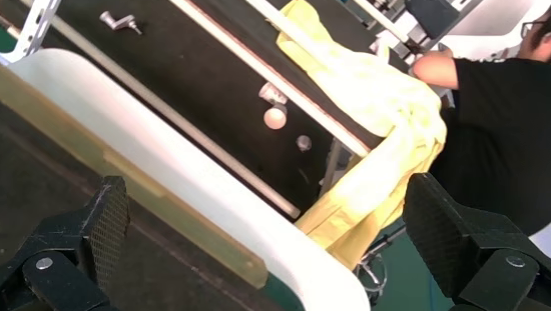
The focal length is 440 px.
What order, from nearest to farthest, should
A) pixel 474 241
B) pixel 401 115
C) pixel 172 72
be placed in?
1. pixel 474 241
2. pixel 401 115
3. pixel 172 72

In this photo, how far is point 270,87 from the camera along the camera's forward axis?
1.57 meters

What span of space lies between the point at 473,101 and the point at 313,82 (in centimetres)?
51.2

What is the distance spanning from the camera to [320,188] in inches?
56.04

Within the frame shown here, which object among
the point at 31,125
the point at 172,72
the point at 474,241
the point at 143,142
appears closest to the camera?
the point at 474,241

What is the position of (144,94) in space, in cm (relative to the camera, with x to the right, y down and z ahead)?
(-36.0, -16.8, 117.3)

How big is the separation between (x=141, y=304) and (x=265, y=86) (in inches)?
50.28

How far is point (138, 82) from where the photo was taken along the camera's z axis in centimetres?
118.5

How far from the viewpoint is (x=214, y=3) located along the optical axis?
956 mm

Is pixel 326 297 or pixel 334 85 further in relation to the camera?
pixel 334 85

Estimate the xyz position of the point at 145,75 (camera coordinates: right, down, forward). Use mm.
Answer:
(-378, -233, 1243)

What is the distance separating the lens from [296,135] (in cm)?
154.1

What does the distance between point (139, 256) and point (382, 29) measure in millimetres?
1374

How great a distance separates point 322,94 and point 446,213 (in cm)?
89.7

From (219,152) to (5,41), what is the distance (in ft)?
2.21

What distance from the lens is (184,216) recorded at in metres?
0.47

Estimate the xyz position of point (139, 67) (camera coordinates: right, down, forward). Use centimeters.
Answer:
(-39.7, -25.7, 124.8)

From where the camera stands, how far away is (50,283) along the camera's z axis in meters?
0.09

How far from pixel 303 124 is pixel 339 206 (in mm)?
649

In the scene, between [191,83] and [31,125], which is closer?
[31,125]

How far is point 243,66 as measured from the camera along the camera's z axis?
163.7 cm

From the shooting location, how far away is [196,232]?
0.47 meters
